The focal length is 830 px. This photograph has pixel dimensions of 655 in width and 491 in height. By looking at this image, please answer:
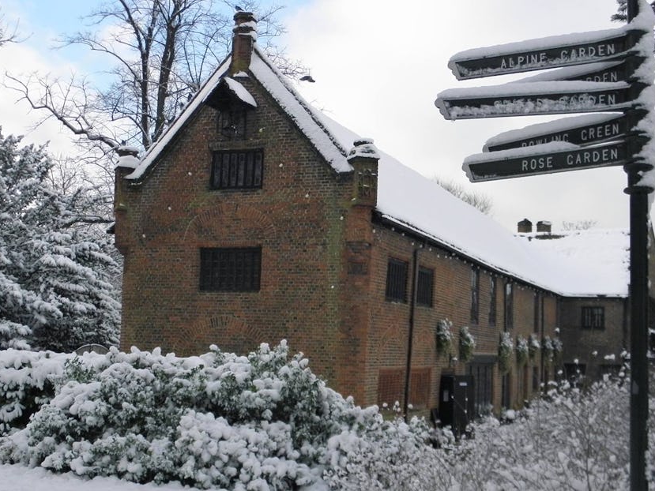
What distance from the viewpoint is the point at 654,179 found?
4.36 metres

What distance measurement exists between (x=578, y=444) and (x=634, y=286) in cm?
511

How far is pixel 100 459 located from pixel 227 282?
7.83 meters

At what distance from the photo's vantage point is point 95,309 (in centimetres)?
2510

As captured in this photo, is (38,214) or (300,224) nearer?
(300,224)

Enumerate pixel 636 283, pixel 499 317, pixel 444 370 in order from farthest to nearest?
pixel 499 317, pixel 444 370, pixel 636 283

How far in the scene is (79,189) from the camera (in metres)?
25.7

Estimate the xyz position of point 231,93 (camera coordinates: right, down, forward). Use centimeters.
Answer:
(-205, -327, 1790)

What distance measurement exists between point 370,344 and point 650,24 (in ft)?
43.2

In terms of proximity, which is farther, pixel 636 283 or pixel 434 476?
pixel 434 476

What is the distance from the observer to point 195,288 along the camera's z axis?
1846cm

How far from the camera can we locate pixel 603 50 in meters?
4.65

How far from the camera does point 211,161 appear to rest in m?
18.7

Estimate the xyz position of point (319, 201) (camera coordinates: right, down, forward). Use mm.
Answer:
(-165, -921, 17459)

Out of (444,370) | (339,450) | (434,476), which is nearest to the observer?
(434,476)

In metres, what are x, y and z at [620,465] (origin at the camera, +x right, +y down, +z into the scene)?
(2.88, 2.16, 8.11)

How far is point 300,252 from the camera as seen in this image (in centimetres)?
1758

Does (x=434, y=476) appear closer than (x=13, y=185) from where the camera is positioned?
Yes

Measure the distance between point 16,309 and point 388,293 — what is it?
10857 millimetres

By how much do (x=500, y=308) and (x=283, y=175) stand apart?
12660 millimetres

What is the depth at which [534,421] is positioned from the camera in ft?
36.7

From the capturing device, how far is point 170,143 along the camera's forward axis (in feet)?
62.2

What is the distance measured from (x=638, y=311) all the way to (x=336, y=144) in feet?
44.7
